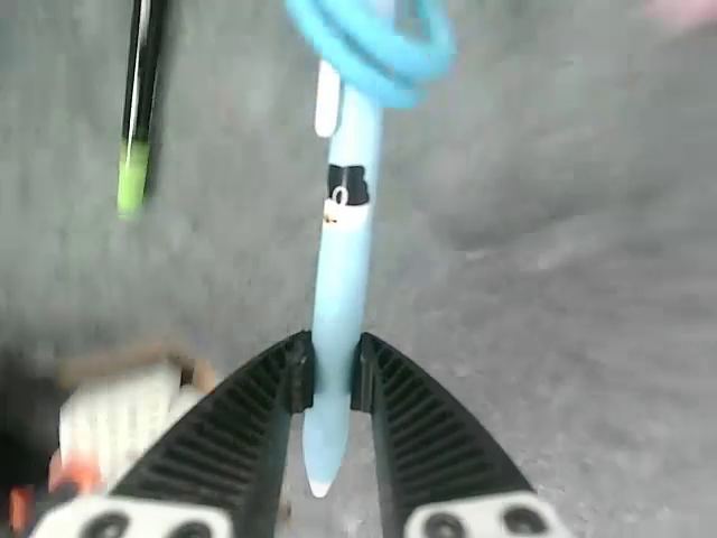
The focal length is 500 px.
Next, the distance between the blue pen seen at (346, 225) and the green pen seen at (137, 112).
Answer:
11.8 centimetres
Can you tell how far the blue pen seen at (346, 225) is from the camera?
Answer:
11.6 centimetres
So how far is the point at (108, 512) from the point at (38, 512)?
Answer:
22.7 centimetres
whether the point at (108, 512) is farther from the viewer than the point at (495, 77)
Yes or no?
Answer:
No
